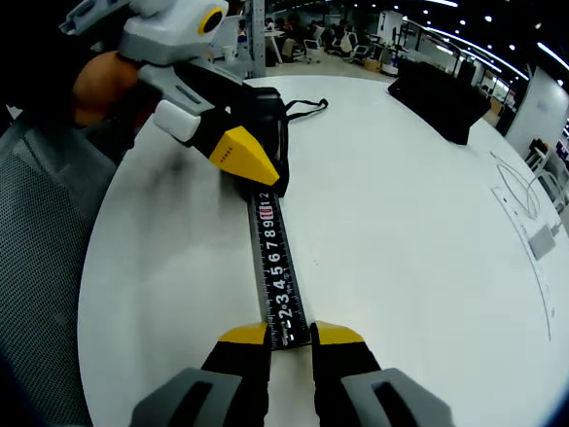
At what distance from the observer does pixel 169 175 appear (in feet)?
0.696

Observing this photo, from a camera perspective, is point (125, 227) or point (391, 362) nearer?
point (391, 362)

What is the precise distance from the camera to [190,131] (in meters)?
0.120

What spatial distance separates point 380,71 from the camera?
11.073ft

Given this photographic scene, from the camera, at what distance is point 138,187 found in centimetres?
20.3

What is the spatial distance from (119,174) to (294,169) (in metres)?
0.248

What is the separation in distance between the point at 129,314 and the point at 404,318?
0.215 metres

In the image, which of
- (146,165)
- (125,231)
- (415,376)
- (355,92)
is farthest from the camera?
(355,92)

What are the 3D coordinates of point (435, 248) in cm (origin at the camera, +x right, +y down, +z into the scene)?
(14.2, 3.0, 15.5)

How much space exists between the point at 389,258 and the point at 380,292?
0.031 m

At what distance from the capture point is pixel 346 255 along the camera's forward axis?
0.502 ft

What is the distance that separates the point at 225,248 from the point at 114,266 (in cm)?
11.7

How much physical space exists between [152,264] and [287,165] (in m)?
0.140

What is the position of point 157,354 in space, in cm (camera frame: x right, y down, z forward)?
(-9.3, 10.0, 10.2)

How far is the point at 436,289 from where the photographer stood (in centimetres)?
13.1

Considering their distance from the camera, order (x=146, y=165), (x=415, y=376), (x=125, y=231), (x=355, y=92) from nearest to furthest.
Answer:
(x=415, y=376) → (x=125, y=231) → (x=146, y=165) → (x=355, y=92)

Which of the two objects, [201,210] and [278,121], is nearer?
[278,121]

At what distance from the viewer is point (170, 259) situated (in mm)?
149

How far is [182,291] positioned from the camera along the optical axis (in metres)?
0.134

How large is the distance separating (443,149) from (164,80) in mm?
390

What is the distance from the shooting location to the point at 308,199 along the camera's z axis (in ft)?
0.610

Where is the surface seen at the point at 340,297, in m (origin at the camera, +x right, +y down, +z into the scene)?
(0.040, 0.058, 0.133)

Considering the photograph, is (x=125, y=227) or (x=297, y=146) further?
(x=297, y=146)
